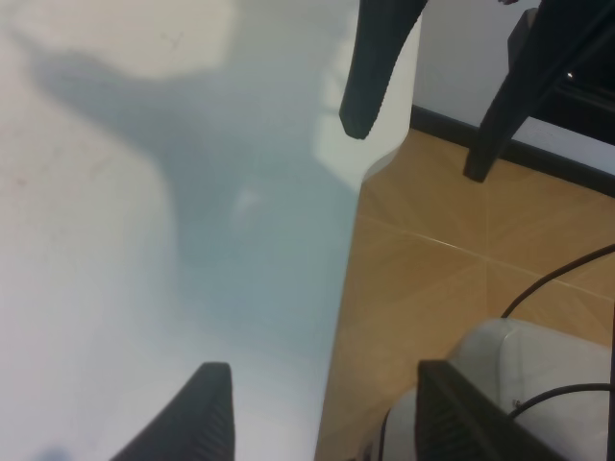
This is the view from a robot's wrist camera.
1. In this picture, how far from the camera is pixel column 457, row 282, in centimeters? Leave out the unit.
130
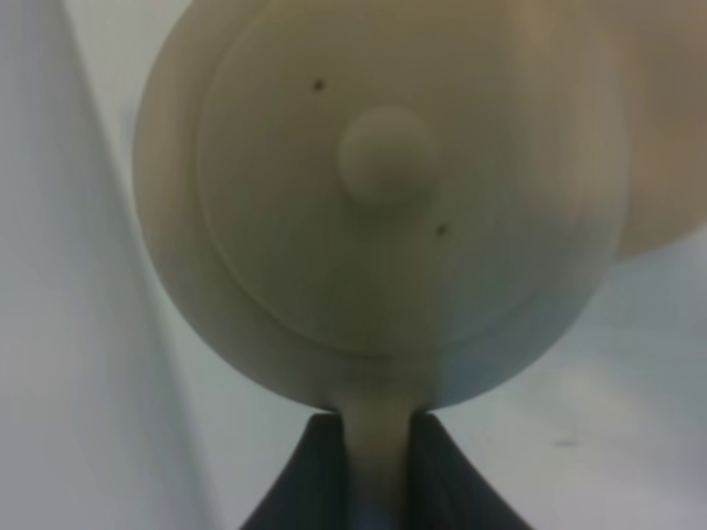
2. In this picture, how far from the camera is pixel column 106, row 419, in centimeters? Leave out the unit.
47
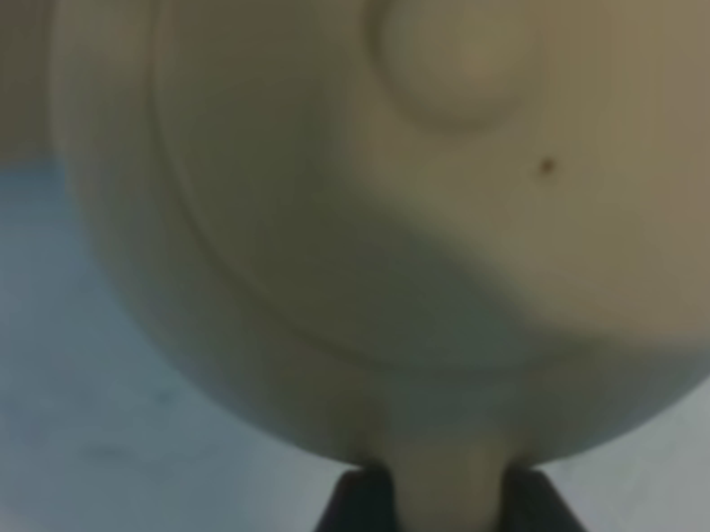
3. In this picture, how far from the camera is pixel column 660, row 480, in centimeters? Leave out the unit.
22
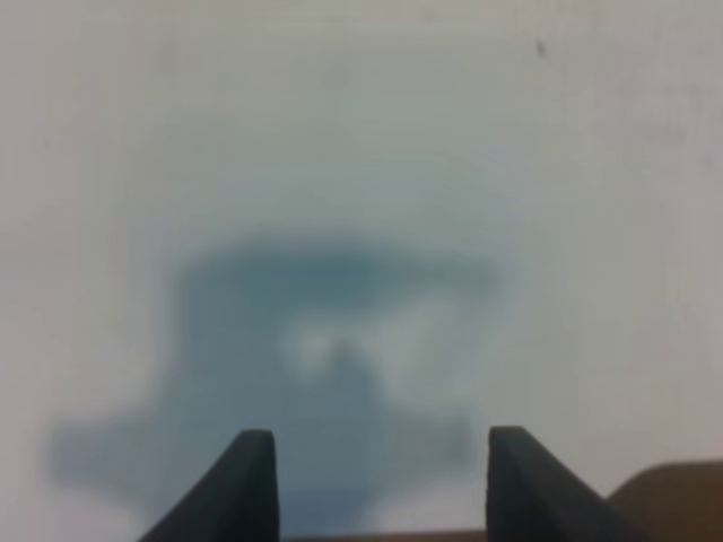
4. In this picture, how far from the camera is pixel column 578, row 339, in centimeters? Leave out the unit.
35
